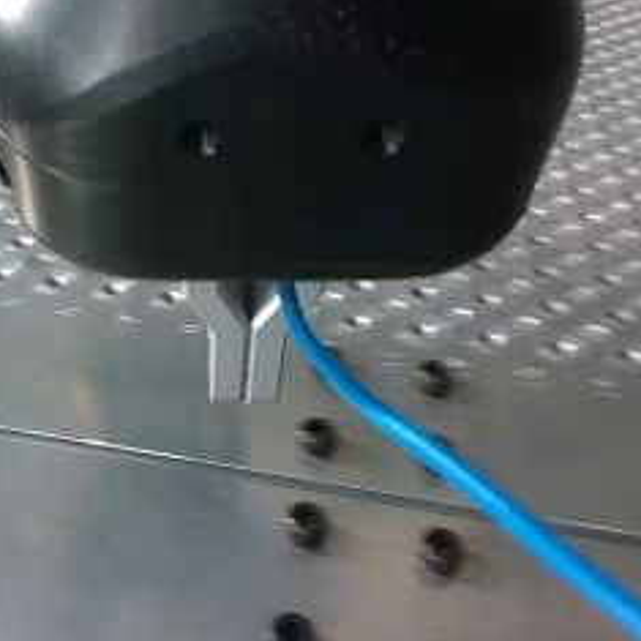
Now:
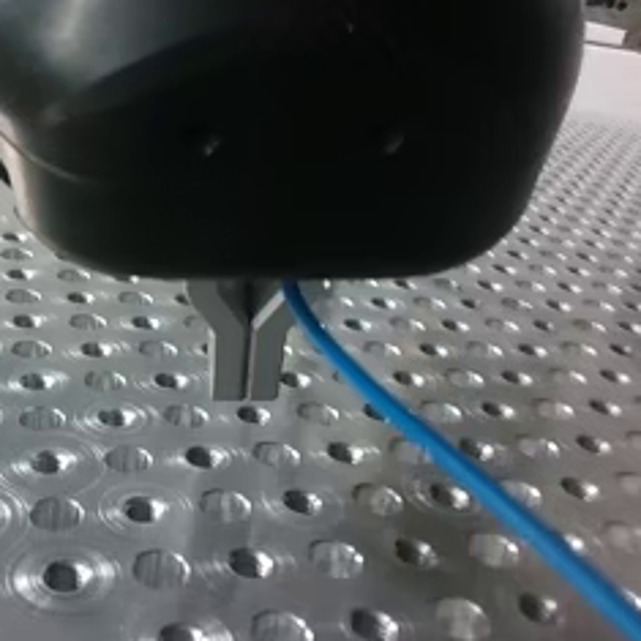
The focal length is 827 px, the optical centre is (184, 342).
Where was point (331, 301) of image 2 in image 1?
hidden
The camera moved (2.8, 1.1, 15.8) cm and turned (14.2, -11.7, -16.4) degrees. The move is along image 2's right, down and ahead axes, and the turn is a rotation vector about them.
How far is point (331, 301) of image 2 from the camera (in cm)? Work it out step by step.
Match in image 1: hidden, so can't triangulate
Depth ≈ 22.9 cm
